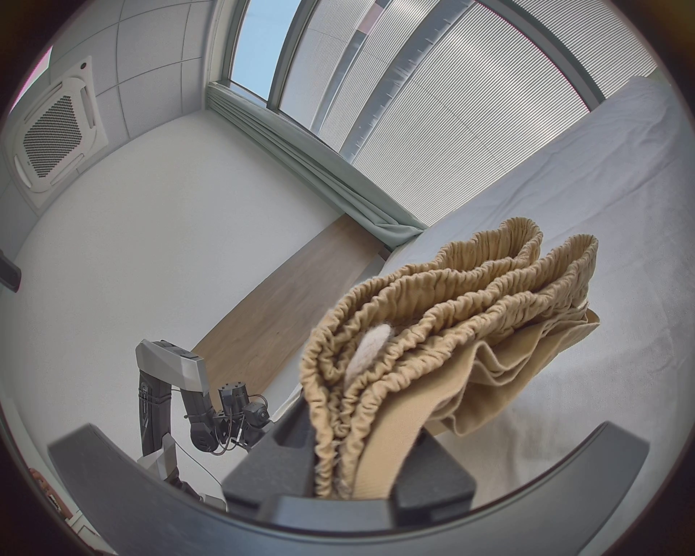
the spot at pixel (349, 182) depth from viewpoint:
1170 millimetres
depth at the spot at pixel (344, 227):
1327 millimetres
depth at the spot at pixel (337, 268):
1179 millimetres
farther object (the spot at pixel (274, 138) | the spot at pixel (215, 265)):
The spot at pixel (274, 138)
the spot at pixel (400, 168) z-depth:
1028 millimetres
depth at the spot at pixel (241, 282):
945 millimetres
3D distance between the spot at pixel (274, 138) and the spot at pixel (241, 282):
1121 millimetres
